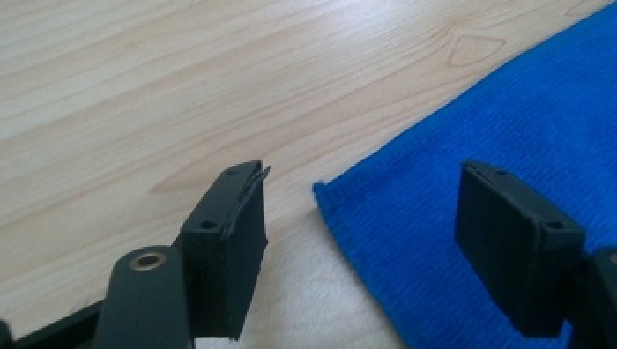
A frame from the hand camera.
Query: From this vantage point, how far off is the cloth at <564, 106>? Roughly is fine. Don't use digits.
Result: six inches
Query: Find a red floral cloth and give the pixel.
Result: can't see any red floral cloth
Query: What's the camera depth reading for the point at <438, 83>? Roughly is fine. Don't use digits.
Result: six inches
